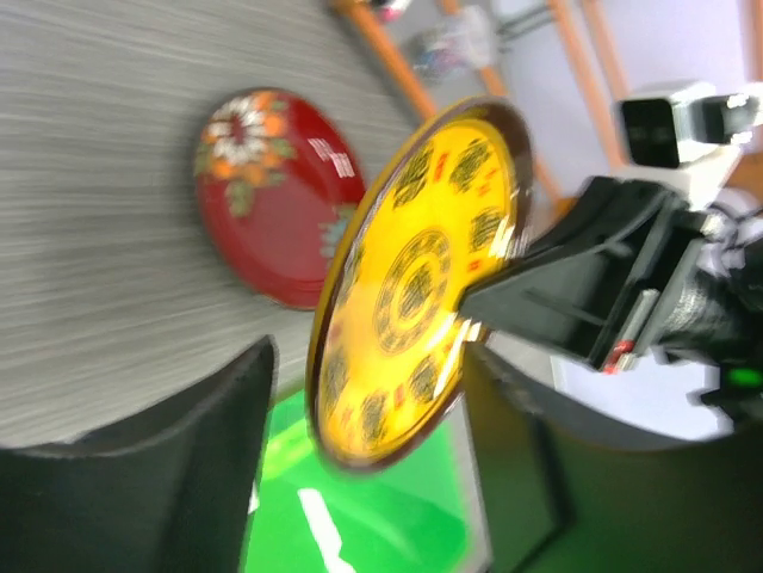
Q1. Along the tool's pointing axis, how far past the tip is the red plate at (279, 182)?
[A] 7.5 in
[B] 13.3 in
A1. A

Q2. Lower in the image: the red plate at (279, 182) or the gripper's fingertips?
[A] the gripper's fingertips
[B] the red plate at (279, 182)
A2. A

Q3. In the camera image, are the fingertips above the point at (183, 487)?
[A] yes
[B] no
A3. A

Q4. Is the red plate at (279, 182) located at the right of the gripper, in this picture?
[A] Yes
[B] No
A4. B

